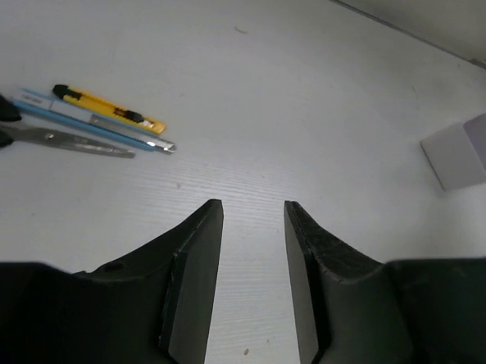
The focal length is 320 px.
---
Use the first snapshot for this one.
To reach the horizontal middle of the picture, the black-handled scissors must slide right.
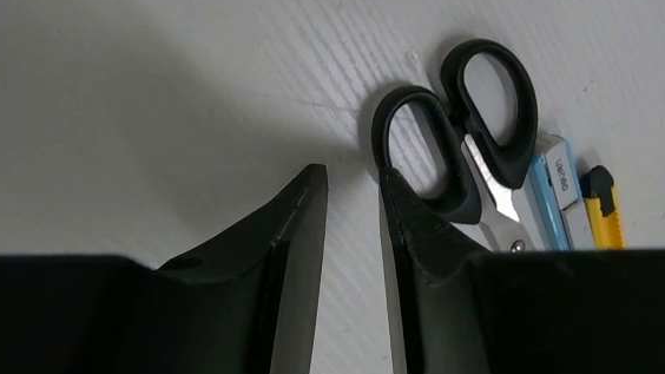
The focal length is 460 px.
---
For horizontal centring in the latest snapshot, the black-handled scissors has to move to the left.
